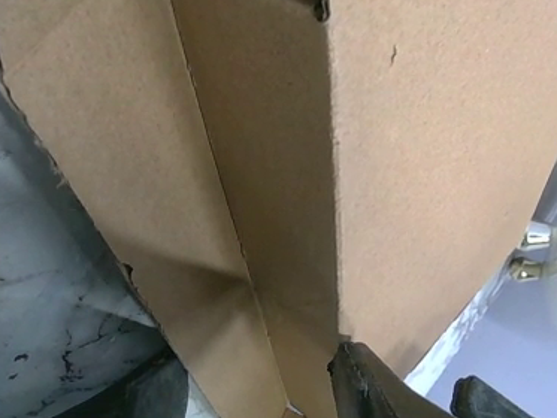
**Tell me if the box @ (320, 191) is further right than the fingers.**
yep

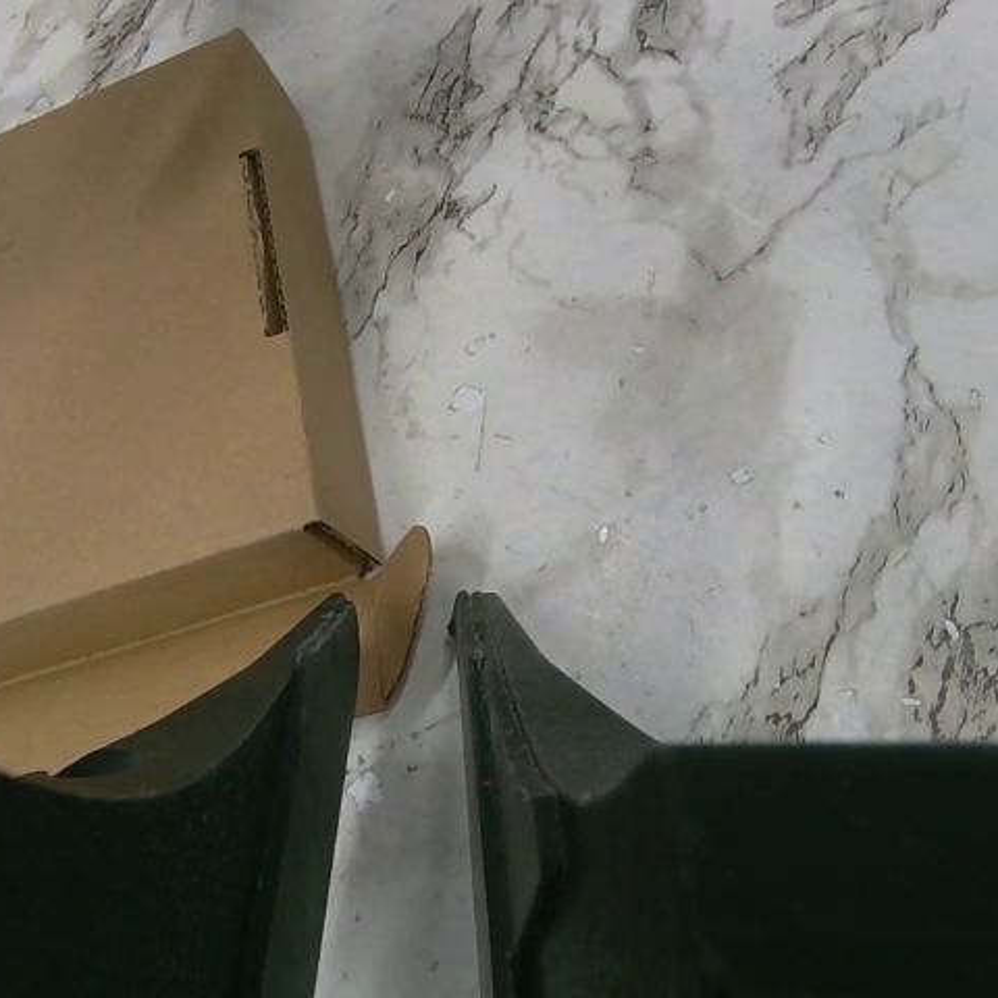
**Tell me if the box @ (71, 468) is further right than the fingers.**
nope

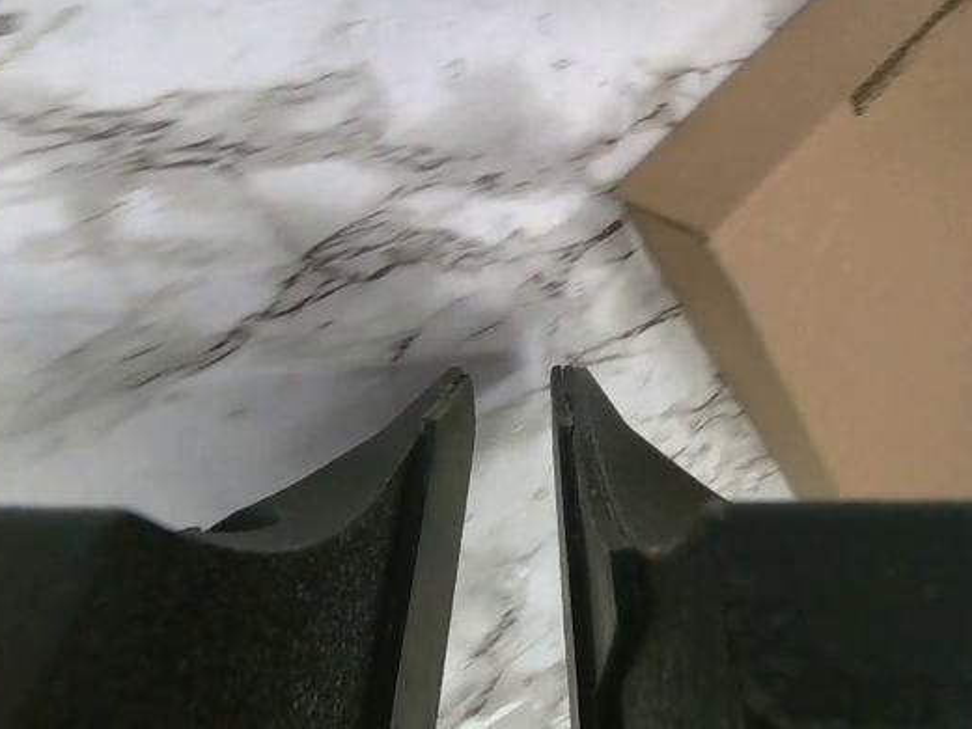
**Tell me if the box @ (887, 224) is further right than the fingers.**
yep

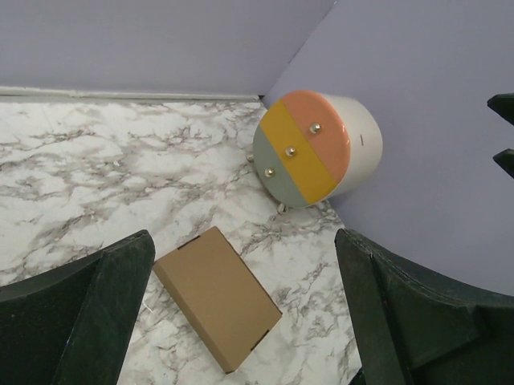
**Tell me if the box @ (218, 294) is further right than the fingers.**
nope

